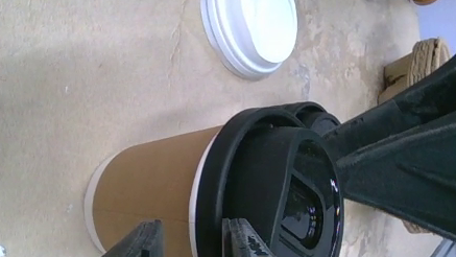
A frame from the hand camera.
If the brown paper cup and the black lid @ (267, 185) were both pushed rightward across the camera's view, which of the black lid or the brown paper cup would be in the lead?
the black lid
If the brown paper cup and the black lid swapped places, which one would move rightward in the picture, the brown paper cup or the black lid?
the brown paper cup
